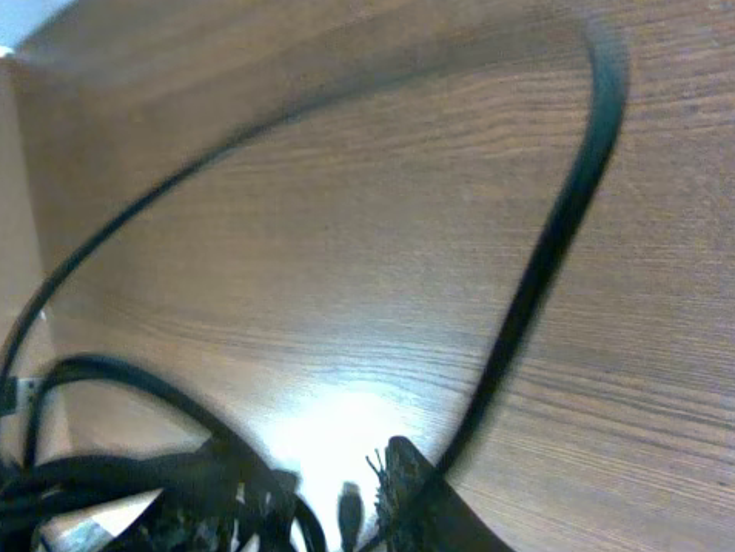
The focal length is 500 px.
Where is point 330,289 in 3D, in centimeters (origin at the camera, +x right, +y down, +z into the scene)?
(-3.1, 1.1, 41.5)

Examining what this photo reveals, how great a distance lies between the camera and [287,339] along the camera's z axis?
45.7 cm

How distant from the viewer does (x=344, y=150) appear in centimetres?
38.3

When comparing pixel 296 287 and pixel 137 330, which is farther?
pixel 137 330

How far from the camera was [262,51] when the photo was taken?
418mm

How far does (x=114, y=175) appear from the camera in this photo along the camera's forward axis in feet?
1.978

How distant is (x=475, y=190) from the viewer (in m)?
0.327

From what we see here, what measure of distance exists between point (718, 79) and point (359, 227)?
226 millimetres

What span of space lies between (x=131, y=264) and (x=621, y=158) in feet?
1.805

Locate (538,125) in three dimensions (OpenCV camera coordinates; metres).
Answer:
(0.098, -0.087, 0.298)

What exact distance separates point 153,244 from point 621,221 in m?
0.487

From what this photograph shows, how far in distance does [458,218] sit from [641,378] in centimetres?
14.0

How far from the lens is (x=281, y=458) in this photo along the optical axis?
492mm

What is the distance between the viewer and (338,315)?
1.362 feet

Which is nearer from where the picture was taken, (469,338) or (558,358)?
(558,358)

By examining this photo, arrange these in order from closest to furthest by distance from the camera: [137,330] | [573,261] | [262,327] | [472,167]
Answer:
[573,261] → [472,167] → [262,327] → [137,330]

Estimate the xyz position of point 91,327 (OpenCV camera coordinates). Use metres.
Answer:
(-0.416, 0.078, 0.717)

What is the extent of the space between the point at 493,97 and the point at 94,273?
605mm

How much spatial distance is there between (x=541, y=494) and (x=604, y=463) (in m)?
0.049

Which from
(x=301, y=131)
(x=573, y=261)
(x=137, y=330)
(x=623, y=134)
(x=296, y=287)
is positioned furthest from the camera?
(x=137, y=330)

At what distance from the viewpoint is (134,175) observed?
57.5cm

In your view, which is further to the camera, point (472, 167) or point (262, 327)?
point (262, 327)

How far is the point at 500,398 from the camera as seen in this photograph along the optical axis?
1.118 feet
